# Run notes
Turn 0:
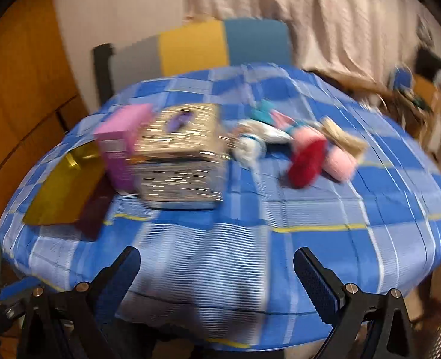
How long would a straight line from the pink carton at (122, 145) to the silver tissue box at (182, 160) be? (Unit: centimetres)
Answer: Roughly 10 centimeters.
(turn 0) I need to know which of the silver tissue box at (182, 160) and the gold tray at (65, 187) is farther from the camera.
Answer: The gold tray.
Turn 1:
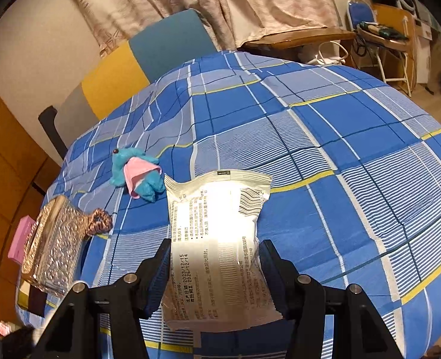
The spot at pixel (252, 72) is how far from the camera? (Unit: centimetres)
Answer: Roughly 43 centimeters.
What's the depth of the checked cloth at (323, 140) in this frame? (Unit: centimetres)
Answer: Roughly 21 centimeters.
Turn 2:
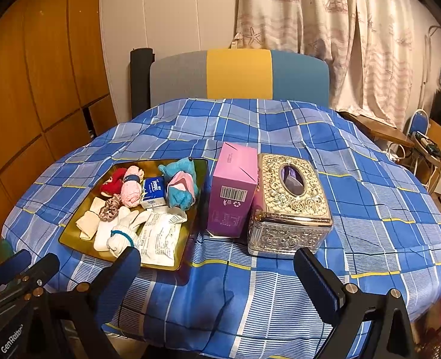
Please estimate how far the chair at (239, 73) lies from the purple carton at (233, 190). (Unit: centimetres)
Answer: Roughly 92 centimeters.
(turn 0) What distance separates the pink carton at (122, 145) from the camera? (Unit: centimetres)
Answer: Roughly 23 centimeters.
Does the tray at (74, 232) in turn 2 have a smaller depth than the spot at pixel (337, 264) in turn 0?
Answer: No.
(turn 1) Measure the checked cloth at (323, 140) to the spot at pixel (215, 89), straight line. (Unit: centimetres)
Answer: Roughly 29 centimeters.
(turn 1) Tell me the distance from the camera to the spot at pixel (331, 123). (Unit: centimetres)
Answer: Roughly 22 centimeters.
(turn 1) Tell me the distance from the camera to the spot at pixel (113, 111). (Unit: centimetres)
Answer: Roughly 77 centimeters.
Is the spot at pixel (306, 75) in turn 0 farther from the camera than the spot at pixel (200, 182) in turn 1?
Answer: Yes.
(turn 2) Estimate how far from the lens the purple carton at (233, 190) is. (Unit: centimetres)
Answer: Roughly 24 centimeters.
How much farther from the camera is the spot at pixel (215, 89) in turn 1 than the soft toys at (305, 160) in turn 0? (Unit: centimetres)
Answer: 16 centimeters.
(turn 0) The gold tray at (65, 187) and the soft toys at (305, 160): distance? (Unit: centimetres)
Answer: Roughly 57 centimeters.
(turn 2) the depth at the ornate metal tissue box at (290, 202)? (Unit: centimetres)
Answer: Roughly 23 centimeters.
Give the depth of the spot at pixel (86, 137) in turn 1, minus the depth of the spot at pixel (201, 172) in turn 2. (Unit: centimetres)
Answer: 26 centimeters.
